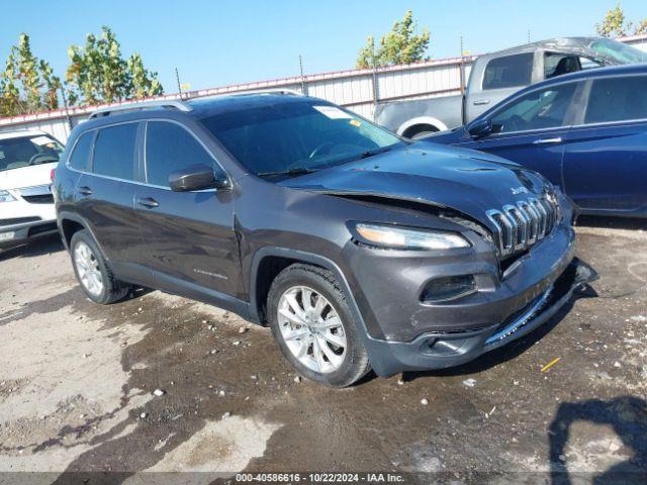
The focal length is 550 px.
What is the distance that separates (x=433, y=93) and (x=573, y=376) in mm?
14171

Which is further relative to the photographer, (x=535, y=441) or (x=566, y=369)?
(x=566, y=369)

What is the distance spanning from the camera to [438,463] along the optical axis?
2568mm

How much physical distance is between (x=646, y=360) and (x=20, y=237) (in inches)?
294

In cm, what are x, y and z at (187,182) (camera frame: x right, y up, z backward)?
(-83, 37, -334)

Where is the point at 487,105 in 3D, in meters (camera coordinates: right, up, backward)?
(2.30, 1.91, -7.67)

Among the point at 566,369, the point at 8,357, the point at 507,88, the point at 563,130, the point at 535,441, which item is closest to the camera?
the point at 535,441

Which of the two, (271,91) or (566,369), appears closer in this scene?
(566,369)

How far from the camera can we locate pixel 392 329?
2.76 meters

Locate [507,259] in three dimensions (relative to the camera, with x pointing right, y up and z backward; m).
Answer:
(0.98, -0.09, -2.91)

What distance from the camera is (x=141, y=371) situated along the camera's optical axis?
389 cm

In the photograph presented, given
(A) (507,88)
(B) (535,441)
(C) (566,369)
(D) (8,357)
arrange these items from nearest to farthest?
(B) (535,441)
(C) (566,369)
(D) (8,357)
(A) (507,88)

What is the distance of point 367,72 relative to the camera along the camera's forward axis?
1576cm

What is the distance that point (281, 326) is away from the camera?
3.36 metres

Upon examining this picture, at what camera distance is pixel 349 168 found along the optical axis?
3465 millimetres

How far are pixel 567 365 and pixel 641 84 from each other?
3193 millimetres

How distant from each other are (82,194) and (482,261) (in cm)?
370

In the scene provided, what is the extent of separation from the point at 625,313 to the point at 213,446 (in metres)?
2.85

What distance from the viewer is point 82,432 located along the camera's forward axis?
3.24 meters

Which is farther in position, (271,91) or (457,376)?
(271,91)

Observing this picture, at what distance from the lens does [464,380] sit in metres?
3.20

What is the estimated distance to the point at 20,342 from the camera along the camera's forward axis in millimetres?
4785

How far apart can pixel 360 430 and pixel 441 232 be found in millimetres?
1118
